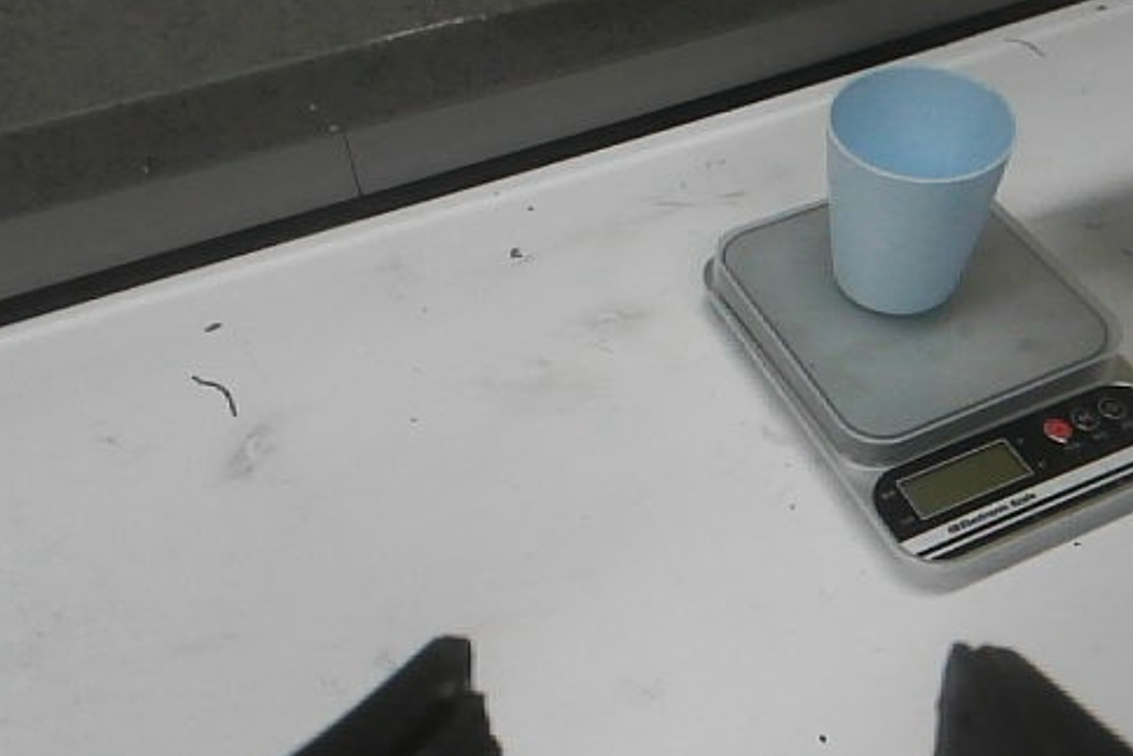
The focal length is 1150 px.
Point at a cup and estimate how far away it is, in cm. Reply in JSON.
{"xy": [921, 136], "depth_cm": 48.9}
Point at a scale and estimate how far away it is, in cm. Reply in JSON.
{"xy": [989, 427], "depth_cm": 48.1}
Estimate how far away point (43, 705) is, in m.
0.420
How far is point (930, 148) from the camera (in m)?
0.492
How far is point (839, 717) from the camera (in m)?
0.421
